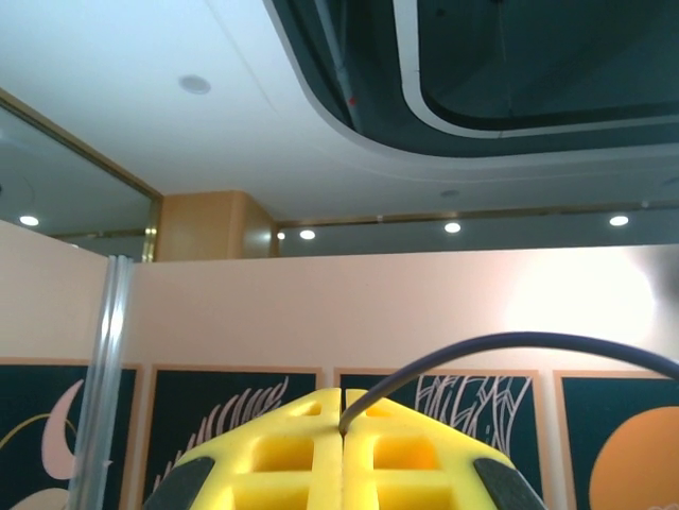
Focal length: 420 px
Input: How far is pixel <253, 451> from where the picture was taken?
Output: Maybe 0.07 metres.
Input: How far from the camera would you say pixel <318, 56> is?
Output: Depth: 2.10 metres.
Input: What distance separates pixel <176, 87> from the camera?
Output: 2.05 metres or so.
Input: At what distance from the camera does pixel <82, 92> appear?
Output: 2.10 metres, roughly.
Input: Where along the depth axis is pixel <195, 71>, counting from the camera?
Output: 1.94 metres from the camera.
